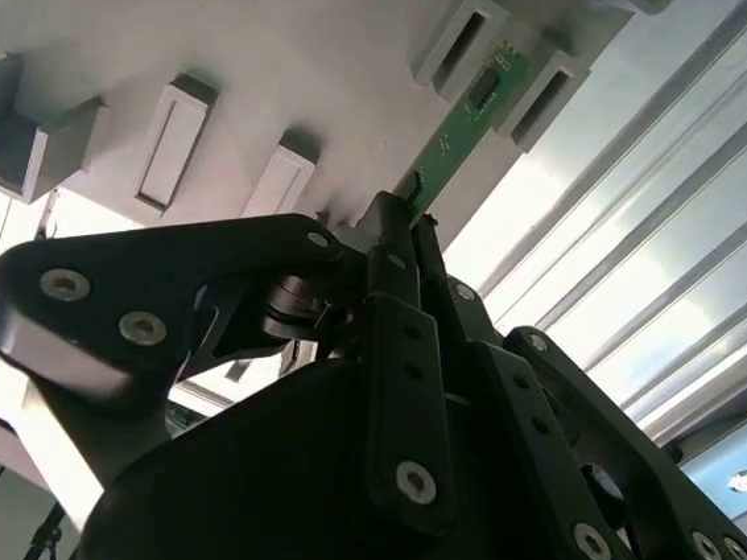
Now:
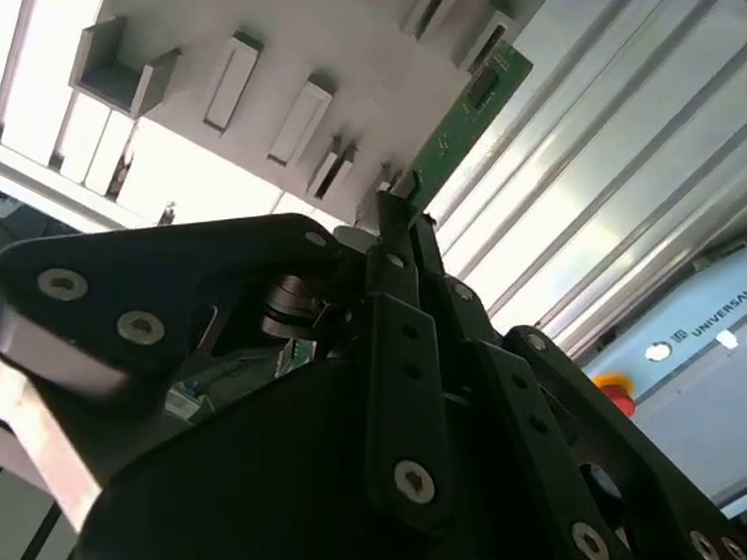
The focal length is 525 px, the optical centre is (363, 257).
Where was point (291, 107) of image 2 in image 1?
[259, 176]
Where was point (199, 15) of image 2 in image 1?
[125, 51]
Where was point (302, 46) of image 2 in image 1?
[273, 95]
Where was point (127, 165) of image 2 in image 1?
hidden
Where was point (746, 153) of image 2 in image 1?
out of view
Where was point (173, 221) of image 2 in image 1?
hidden
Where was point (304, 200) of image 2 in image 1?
hidden
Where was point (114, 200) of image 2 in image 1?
hidden
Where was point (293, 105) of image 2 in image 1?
[261, 175]
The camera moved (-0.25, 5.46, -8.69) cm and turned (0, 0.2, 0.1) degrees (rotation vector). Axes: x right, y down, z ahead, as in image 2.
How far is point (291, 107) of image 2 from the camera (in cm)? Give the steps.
Match in image 1: (259, 176)
Lens distortion: small
With the camera's turn undone = (259, 176) rotated by (0, -0.2, -0.1) degrees = (257, 176)
Disparity in y = 176 - 107 = 69 px
Pixels from centre = 176 - 257 = -81 px
Depth = (focal length × move down - pixels from centre × move ahead) / disparity = (525 × 5.46 - (-81) × (-8.69)) / 69 = (2866.5 - 703.89) / 69 = 2162.61 / 69 = 31.3 cm
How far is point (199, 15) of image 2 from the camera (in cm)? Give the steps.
Match in image 1: (125, 51)
Lens distortion: small
With the camera's turn undone = (125, 51) rotated by (0, -0.2, -0.1) degrees = (122, 51)
Disparity in x = 122 - 199 = -77 px
Pixels from centre = 122 - 363 = -241 px
Depth = (focal length × move right - pixels from centre × move ahead) / disparity = (525 × (-0.25) - (-241) × (-8.69)) / (-77) = (-131.25 - 2094.29) / (-77) = -2225.54 / (-77) = 28.9 cm
